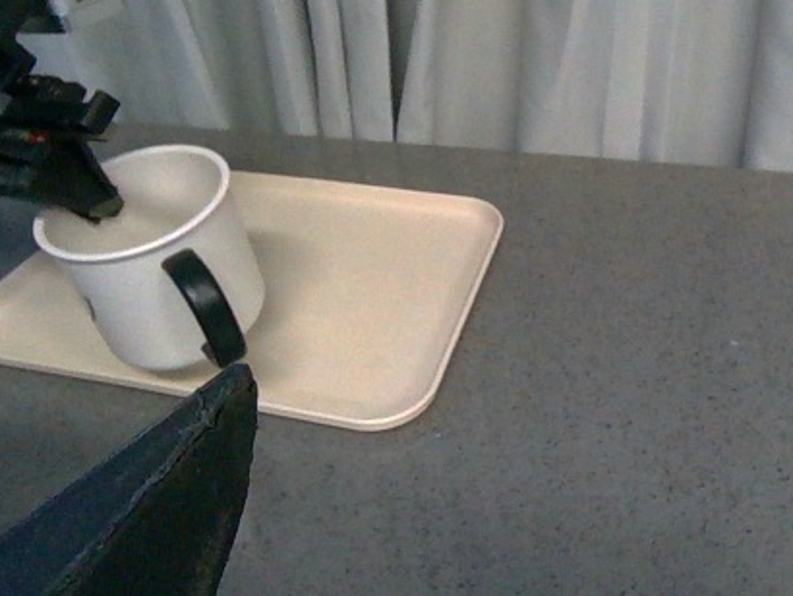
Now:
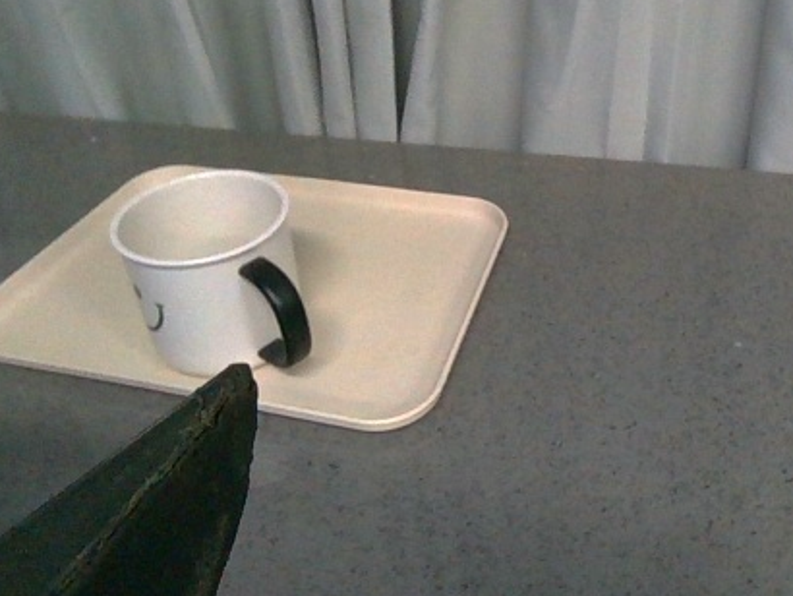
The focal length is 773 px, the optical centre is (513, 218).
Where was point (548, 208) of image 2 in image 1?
[544, 207]
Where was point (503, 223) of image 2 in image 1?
[499, 222]
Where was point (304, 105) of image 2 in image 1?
[301, 106]
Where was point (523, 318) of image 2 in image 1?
[518, 317]
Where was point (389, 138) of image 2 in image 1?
[386, 138]
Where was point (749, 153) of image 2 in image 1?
[745, 152]
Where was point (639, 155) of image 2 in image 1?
[635, 154]
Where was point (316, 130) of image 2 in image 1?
[312, 130]
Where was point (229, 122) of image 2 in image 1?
[225, 123]
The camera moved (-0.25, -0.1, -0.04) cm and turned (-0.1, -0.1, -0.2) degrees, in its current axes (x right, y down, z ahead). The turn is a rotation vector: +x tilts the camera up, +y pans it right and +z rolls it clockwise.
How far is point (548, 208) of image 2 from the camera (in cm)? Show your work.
In image 1: (544, 207)
Lens distortion: small
Without the rotation = (544, 207) rotated by (0.1, 0.1, 0.2) degrees = (545, 206)
Parallax in x = 545 - 548 = -3 px, too small to triangulate
Depth ≈ 60.1 cm
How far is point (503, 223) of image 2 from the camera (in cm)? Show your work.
In image 1: (499, 222)
Lens distortion: small
Without the rotation = (499, 222) rotated by (0.1, 0.1, 0.2) degrees = (500, 221)
Parallax in x = 500 - 503 = -3 px, too small to triangulate
Depth ≈ 56.4 cm
